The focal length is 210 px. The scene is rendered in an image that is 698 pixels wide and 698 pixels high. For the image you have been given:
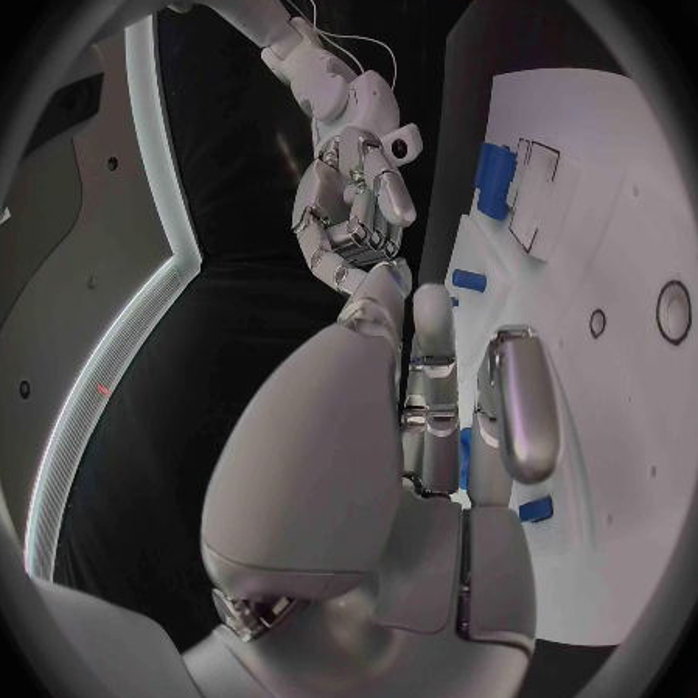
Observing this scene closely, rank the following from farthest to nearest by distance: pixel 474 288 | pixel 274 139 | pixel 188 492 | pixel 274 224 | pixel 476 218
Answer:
pixel 274 224 > pixel 274 139 > pixel 188 492 > pixel 476 218 > pixel 474 288

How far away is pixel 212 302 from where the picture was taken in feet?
3.92

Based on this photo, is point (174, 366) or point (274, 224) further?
point (274, 224)

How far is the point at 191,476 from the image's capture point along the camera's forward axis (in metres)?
0.66

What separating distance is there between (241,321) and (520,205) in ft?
3.97

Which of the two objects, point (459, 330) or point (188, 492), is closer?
point (459, 330)

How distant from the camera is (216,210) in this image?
1.21 meters

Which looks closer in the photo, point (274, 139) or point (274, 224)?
point (274, 139)

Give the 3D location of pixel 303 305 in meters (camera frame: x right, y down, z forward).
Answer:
(-0.243, -0.189, 1.111)

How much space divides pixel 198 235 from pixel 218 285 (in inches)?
18.85

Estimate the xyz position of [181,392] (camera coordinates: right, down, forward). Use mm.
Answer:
(-858, 171, 865)

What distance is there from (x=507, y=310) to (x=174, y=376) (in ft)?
4.39

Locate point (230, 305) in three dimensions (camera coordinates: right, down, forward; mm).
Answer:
(-720, -217, 1158)

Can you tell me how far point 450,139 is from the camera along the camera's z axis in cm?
35.8

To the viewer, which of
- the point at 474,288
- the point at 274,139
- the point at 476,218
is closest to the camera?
the point at 474,288

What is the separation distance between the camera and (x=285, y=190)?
1091mm

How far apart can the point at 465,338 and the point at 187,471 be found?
1027mm

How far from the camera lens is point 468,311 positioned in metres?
0.25

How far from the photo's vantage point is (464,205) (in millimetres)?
316

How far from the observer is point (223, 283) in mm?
1291

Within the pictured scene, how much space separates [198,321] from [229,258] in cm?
55.4

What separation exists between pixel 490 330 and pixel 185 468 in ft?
3.49

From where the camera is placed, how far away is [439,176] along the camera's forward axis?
460 millimetres
